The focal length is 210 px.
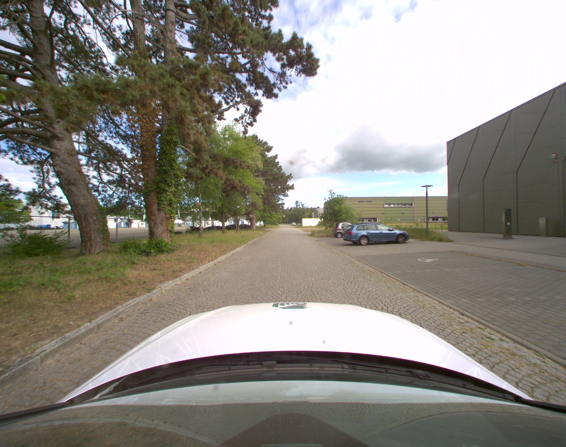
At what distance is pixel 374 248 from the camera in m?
12.3

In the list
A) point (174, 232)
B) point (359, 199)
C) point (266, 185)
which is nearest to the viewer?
point (174, 232)

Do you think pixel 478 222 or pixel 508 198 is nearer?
pixel 508 198

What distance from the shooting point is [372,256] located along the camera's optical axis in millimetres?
9897

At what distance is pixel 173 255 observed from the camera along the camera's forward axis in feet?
26.4

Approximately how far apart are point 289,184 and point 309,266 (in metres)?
27.4

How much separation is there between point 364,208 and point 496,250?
7004 cm

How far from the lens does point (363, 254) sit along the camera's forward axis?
10496mm

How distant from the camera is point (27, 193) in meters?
11.0

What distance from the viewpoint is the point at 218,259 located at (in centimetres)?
905

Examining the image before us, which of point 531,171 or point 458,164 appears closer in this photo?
point 531,171

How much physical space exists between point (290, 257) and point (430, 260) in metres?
5.56

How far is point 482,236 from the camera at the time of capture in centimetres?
1591

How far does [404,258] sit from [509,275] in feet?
11.1

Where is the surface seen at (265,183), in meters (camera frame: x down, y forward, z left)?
(-5.34, 29.43, 2.98)

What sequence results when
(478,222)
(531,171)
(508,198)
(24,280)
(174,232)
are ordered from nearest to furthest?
(24,280)
(174,232)
(531,171)
(508,198)
(478,222)

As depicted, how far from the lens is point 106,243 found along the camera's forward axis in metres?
8.27

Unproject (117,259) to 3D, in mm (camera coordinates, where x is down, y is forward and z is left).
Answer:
(1179, 6755, 5405)

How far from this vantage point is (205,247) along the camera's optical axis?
11.0m

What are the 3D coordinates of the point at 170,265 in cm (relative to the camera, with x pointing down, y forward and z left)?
(136, 666, 367)

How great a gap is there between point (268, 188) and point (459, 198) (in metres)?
21.6

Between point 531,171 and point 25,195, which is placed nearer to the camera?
point 25,195

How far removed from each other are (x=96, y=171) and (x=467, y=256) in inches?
795
